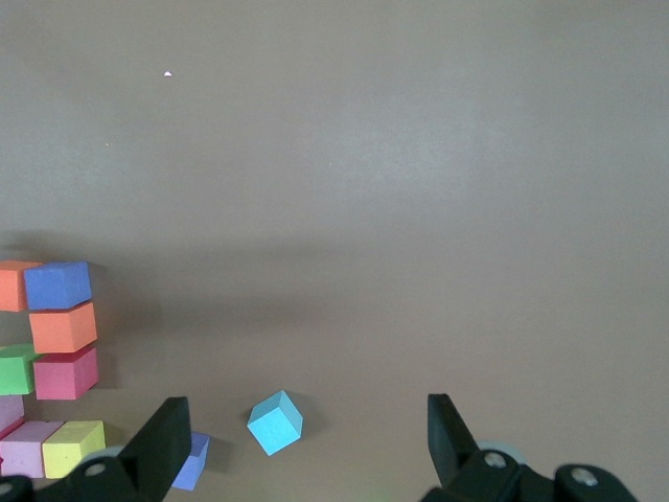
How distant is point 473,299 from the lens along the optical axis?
0.64m

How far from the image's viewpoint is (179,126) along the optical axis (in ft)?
1.99

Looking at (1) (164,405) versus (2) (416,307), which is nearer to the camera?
(1) (164,405)

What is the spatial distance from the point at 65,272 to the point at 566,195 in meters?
0.76

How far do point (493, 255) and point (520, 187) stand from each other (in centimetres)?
11.1

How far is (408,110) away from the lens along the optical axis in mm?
599

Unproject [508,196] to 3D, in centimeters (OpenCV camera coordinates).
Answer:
(26.3, -8.7, 61.7)

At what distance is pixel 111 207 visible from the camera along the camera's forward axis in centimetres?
62.4

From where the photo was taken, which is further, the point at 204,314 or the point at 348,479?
the point at 348,479

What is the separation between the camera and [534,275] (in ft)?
2.08

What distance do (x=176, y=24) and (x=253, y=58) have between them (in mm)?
122

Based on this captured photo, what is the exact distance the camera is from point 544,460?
683mm

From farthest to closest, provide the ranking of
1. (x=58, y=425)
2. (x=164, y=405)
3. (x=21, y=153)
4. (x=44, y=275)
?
(x=58, y=425) → (x=21, y=153) → (x=44, y=275) → (x=164, y=405)

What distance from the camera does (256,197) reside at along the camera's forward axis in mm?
621

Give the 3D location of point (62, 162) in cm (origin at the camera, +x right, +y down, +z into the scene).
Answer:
(-42.2, -13.8, 61.5)

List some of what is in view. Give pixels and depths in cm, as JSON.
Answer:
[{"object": "loose cyan", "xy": [275, 423], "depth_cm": 61.7}]

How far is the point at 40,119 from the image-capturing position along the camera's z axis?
0.61 metres

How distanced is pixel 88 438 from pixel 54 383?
4.33 inches
